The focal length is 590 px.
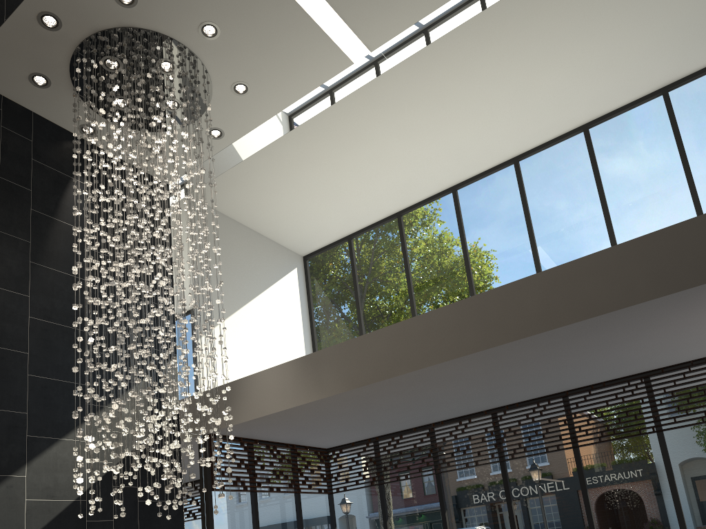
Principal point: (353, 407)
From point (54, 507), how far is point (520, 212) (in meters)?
6.20

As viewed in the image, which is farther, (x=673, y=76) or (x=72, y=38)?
(x=673, y=76)

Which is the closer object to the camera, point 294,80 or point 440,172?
point 294,80

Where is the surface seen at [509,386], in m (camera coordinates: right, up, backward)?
(1.64, 0.22, -6.25)

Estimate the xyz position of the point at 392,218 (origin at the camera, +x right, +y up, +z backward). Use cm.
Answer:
(57, 272, -856)

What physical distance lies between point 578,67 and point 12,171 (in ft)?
19.0

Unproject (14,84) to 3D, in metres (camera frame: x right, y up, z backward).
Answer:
(-3.21, 3.06, -5.63)

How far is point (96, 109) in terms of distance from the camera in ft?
16.6

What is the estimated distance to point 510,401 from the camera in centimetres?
696

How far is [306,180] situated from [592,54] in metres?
3.47

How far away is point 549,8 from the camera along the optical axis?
18.0 feet

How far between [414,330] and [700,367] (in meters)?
3.11

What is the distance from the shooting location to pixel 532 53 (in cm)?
598

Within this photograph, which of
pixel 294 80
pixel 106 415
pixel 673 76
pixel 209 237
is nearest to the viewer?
pixel 106 415

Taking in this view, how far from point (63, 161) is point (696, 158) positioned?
668 cm

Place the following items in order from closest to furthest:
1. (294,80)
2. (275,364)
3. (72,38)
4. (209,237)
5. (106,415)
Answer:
1. (106,415)
2. (72,38)
3. (294,80)
4. (209,237)
5. (275,364)

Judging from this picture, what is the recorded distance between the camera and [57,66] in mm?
5492

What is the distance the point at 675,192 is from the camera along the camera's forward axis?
255 inches

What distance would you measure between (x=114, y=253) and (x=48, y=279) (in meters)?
0.89

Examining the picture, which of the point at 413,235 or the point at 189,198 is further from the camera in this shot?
the point at 413,235

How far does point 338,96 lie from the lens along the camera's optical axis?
625 centimetres

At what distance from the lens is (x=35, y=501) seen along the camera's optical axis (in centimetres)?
510

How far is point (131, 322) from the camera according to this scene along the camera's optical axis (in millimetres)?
4535
